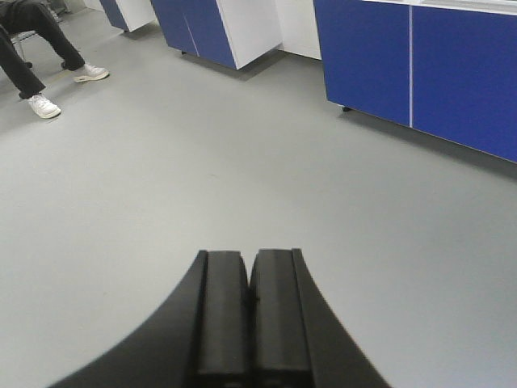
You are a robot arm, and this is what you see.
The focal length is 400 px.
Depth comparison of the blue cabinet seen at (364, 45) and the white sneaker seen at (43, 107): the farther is the white sneaker.
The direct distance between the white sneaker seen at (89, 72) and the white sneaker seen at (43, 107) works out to 43 cm.
